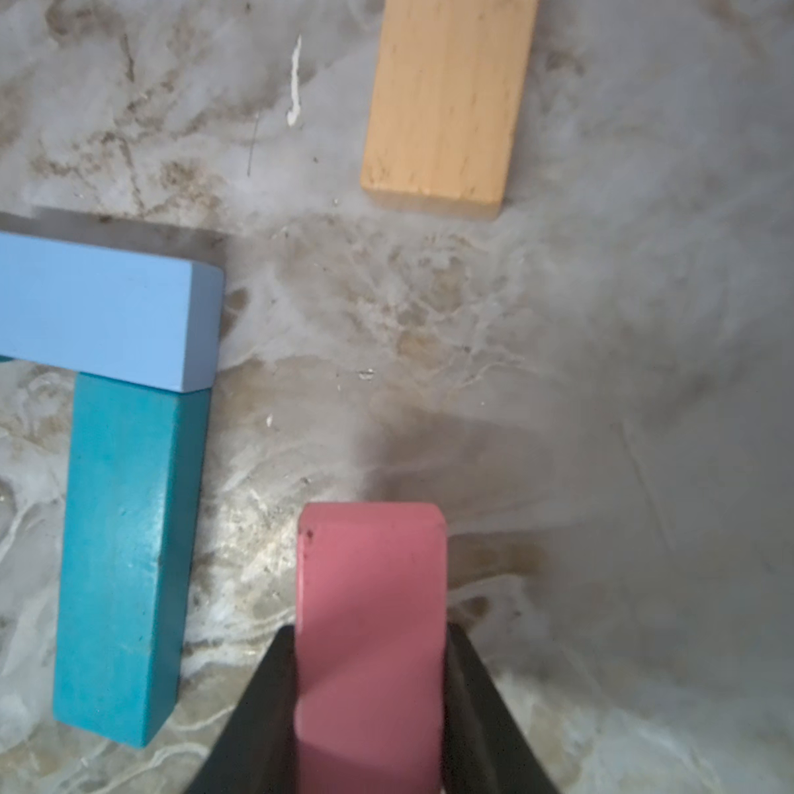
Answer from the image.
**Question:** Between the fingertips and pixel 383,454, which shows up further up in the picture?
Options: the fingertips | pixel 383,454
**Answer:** pixel 383,454

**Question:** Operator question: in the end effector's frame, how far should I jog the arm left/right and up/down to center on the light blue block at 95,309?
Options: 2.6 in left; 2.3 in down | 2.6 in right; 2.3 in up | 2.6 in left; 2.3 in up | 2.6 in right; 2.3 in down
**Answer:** 2.6 in left; 2.3 in up

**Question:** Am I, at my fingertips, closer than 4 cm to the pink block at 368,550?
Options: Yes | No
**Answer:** Yes

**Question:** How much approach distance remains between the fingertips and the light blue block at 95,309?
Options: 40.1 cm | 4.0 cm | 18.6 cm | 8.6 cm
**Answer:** 4.0 cm

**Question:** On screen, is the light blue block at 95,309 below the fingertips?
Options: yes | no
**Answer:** no

